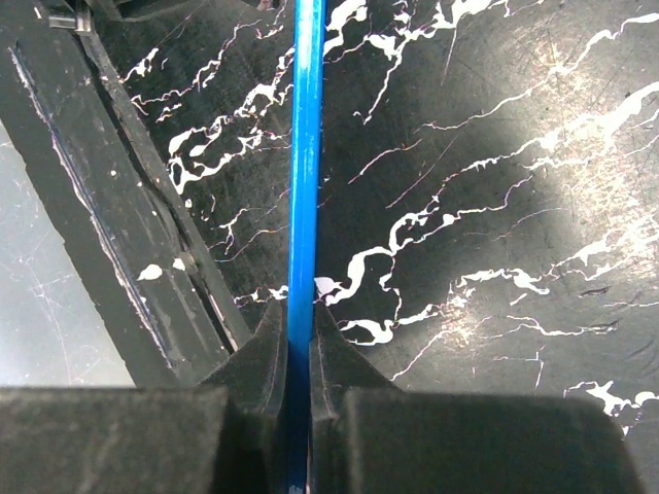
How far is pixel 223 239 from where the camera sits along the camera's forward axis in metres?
0.343

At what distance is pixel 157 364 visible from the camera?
40.0 cm

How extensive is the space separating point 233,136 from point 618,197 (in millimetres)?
242

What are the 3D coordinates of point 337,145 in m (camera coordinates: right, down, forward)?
(0.005, -0.066, 0.295)

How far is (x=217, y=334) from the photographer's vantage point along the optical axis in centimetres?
37.2

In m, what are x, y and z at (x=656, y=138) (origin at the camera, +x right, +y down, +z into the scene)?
(0.166, -0.055, 0.234)

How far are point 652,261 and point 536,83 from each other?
0.114m

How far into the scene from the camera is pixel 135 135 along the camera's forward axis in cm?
35.7

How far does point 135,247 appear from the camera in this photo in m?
0.381

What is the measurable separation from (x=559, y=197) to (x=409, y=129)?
0.307 feet

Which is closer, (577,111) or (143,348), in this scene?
(577,111)

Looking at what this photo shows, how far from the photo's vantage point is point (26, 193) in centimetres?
41.5

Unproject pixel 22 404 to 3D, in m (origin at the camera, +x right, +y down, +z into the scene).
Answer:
(-0.024, 0.012, 0.032)

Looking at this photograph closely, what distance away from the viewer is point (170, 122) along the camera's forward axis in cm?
33.8

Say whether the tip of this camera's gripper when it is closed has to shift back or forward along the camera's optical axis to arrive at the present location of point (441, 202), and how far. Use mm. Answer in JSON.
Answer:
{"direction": "forward", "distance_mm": 130}

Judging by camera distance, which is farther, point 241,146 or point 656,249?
point 241,146

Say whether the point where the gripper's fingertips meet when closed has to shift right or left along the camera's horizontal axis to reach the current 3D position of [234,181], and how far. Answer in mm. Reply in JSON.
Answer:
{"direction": "left", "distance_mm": 55}

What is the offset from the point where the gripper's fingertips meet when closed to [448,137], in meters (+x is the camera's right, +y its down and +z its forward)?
(0.086, -0.084, 0.121)

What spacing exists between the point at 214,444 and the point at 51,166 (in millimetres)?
442

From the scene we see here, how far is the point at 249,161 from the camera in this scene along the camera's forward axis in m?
0.320

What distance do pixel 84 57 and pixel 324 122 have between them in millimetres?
222

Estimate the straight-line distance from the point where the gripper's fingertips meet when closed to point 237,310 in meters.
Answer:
0.218

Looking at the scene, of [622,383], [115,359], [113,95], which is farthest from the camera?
[115,359]

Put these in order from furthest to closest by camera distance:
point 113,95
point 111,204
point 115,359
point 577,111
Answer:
point 115,359
point 111,204
point 113,95
point 577,111

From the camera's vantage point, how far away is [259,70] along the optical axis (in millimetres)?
302

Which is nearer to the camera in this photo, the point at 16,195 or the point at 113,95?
the point at 113,95

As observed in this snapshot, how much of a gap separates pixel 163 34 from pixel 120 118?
79 millimetres
